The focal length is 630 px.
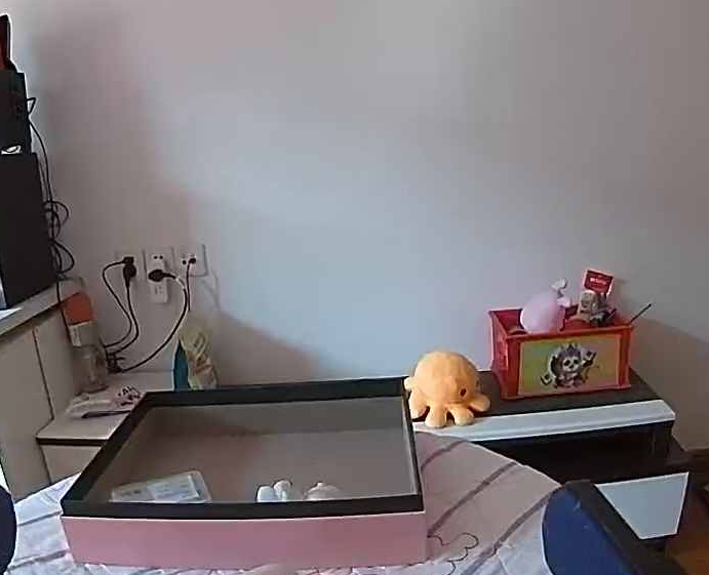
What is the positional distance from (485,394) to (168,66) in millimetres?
1143

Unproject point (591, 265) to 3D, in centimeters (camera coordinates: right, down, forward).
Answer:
(63.1, -5.9, 159.8)

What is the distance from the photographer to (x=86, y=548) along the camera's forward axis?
43.6 cm

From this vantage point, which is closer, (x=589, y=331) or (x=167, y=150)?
(x=589, y=331)

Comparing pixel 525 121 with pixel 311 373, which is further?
pixel 311 373

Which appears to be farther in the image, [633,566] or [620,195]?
[620,195]

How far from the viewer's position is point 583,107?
5.000 feet

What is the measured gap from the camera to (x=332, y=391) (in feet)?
2.143

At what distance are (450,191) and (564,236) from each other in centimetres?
32.5

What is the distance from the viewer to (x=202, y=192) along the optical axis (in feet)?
5.183

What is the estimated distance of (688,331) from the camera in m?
1.629

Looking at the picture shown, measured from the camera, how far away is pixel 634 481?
1.278 meters

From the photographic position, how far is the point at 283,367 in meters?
1.666

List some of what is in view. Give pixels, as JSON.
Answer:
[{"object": "clear case", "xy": [162, 490]}, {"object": "white figurine", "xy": [298, 490]}]

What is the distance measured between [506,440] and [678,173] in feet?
2.894

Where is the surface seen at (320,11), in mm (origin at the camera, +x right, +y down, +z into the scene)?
(-71, -696, 1491)

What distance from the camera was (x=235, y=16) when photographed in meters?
1.495

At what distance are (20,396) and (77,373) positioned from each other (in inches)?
10.44
